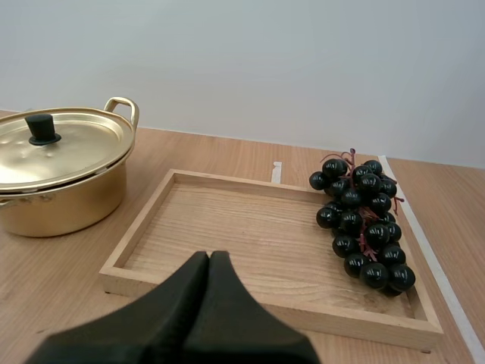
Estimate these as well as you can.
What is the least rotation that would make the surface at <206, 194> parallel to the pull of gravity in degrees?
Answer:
Approx. 89°
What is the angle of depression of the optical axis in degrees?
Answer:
Approx. 35°
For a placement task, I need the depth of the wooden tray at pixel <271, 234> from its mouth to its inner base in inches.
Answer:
Approx. 0.6 inches
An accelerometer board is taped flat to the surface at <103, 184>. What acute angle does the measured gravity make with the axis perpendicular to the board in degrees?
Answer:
Approx. 71°
